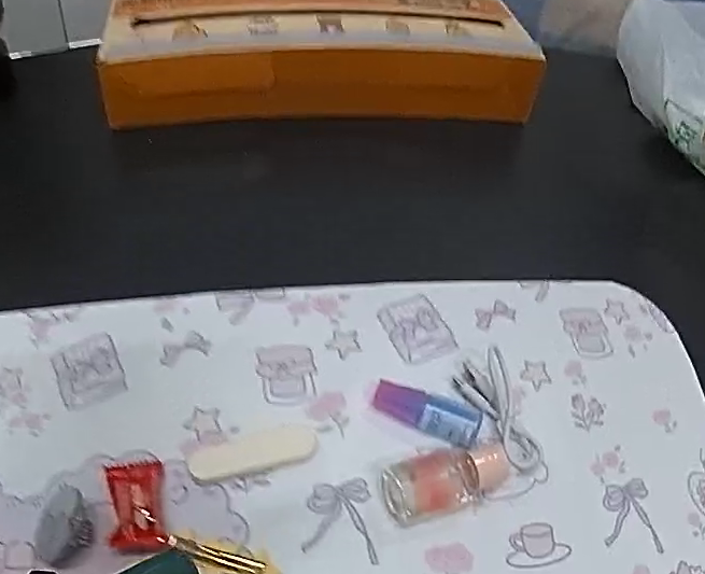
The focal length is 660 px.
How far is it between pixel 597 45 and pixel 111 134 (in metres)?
0.633

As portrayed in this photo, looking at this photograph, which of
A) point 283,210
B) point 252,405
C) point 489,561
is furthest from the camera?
point 283,210

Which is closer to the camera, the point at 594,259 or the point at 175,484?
the point at 175,484

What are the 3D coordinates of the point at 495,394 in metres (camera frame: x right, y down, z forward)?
(0.080, 0.057, 0.360)

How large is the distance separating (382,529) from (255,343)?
0.410ft

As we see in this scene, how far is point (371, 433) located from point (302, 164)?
21.5cm

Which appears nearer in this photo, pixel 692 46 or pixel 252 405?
pixel 252 405

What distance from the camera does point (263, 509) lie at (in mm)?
301

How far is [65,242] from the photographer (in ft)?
1.314

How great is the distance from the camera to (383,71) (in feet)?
1.592

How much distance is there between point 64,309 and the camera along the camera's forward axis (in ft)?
1.200

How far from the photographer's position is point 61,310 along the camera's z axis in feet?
1.199

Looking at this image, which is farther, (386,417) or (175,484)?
(386,417)

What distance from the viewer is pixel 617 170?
520 millimetres

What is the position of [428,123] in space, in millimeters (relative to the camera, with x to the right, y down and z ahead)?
(63, -132, 520)

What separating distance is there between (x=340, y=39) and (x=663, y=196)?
284 mm

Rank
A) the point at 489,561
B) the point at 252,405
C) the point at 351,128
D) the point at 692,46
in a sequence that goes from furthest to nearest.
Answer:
the point at 692,46 → the point at 351,128 → the point at 252,405 → the point at 489,561

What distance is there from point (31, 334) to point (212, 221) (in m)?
0.136

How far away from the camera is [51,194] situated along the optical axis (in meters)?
0.430

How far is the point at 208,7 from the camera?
48.6 cm

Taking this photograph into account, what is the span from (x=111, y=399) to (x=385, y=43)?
0.316m

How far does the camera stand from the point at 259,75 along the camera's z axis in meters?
0.471

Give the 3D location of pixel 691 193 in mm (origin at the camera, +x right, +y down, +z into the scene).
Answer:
(293, -92, 520)
